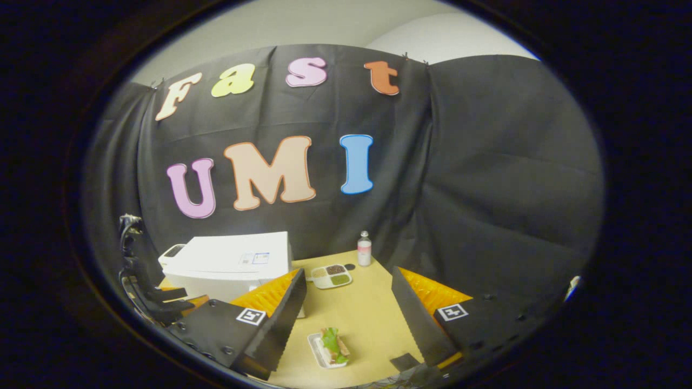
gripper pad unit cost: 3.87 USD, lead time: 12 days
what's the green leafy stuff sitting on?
It's on a small white tray on the table.

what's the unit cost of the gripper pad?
3.87 USD

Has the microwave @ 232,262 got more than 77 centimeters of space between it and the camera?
no

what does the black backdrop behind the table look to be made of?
Fabric, like a curtain

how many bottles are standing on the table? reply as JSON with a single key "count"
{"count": 1}

